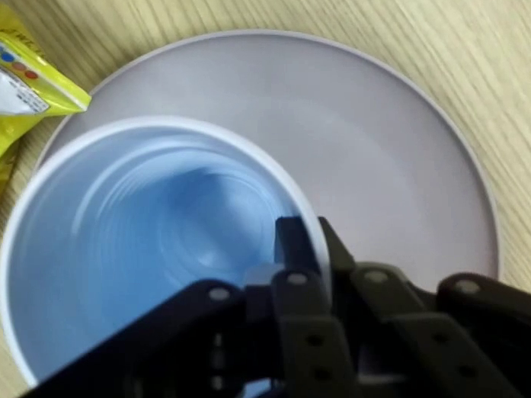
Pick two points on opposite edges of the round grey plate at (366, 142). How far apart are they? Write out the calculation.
Physical span ≈ 21.4 cm
Opposite edges: (113, 74), (492, 203)
Span in the image = √((492 - 113)² + (203 - 74)²) = 400 px
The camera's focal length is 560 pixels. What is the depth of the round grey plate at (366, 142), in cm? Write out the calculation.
Distance from the camera = focal length × physical span / span in the image = 560 × 21.4 / 400 = 30.0 cm
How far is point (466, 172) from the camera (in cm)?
29.7
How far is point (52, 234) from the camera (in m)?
0.185
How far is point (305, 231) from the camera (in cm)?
15.6
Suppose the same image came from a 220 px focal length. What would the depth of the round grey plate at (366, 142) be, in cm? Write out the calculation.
Distance from the camera = focal length × physical span / span in the image = 220 × 21.4 / 400 = 11.8 cm
